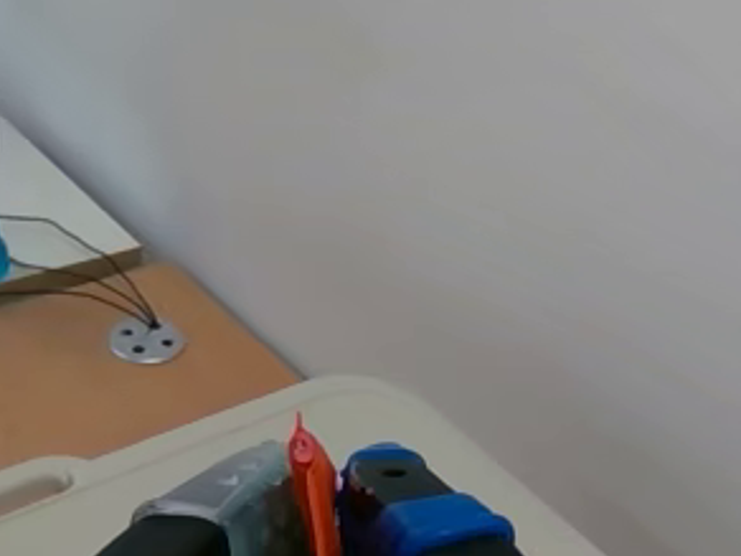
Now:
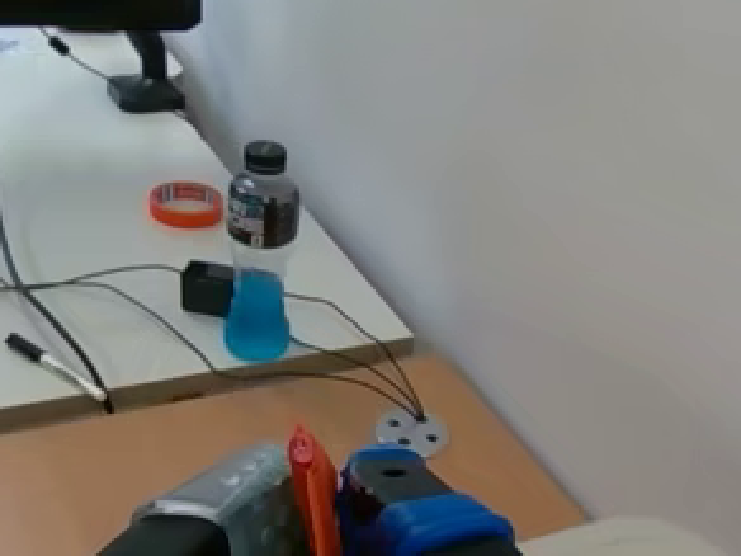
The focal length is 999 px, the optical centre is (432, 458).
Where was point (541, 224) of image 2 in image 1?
[241, 116]
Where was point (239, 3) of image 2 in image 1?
out of view
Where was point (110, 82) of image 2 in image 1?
out of view
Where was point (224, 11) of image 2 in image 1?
out of view
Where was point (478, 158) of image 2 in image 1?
[173, 55]
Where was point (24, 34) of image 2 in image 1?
out of view
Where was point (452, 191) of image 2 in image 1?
[155, 92]
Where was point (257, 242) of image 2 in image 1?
out of view
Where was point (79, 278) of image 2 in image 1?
out of view
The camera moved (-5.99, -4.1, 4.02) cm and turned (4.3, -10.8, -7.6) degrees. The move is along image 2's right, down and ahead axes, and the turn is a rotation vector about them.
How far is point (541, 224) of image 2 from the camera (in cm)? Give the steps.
Same point in image 1: (241, 116)
Lens distortion: small
Without the rotation = (241, 116) rotated by (-4.3, 10.8, 7.6) degrees = (473, 193)
Disparity in x = 473 - 541 = -68 px
Pixels from centre = 473 - 432 = 41 px
Depth = (focal length * move right - pixels from centre * move ahead) / disparity = (999 * (-5.99) - 41 * 4.02) / (-68) = (-5984.01 - 164.82) / (-68) = -6148.83 / (-68) = 90.4 cm
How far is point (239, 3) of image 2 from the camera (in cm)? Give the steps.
Same point in image 1: out of view, so can't triangulate
Depth ~ 137.3 cm
